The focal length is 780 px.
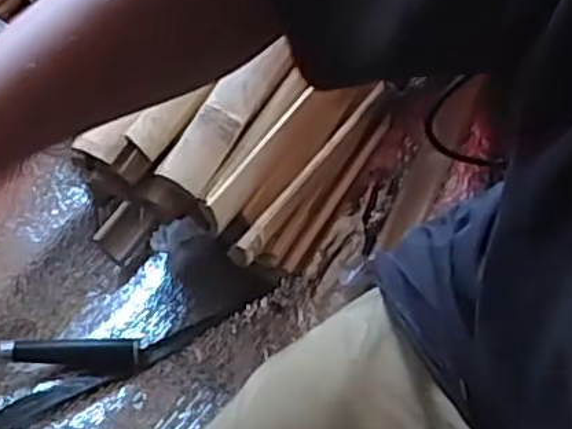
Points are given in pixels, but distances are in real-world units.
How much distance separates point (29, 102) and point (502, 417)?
283mm

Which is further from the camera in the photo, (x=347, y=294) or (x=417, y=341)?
(x=347, y=294)

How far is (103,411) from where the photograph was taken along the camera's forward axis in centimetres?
57.0

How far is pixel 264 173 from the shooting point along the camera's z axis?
561 millimetres

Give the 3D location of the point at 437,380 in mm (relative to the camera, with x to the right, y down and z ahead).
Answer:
(81, 90, 430)

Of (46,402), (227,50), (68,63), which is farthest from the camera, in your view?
(46,402)

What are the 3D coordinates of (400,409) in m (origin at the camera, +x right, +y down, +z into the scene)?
(0.061, 0.105, 0.424)

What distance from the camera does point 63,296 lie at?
630 millimetres

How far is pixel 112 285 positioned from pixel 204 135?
0.589 ft

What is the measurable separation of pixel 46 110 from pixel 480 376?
10.47 inches

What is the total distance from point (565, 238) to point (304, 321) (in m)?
0.333

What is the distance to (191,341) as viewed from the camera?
606mm

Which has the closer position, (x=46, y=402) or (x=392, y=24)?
(x=392, y=24)

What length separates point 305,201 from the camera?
0.586m

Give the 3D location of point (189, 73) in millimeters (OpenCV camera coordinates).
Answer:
(-52, -74, 411)

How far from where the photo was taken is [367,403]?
0.430m

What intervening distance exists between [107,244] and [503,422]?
35.4 cm

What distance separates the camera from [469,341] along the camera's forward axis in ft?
1.452

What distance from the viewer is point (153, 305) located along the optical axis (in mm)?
620

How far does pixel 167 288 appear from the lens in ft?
2.061

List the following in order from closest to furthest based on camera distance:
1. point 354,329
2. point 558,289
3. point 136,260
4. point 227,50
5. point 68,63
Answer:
point 558,289
point 68,63
point 227,50
point 354,329
point 136,260

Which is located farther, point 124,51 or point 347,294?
point 347,294

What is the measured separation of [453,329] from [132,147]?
0.239m
